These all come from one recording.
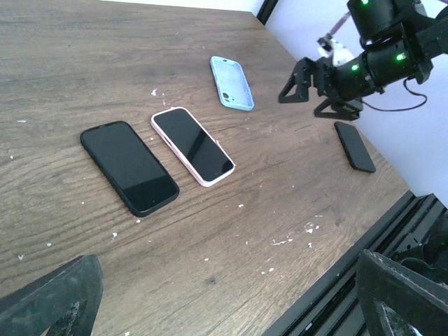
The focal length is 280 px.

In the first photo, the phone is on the left.
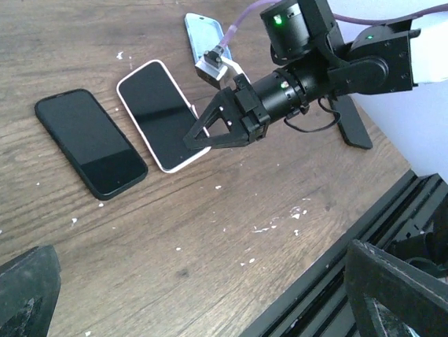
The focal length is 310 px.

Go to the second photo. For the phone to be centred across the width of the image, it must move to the right.
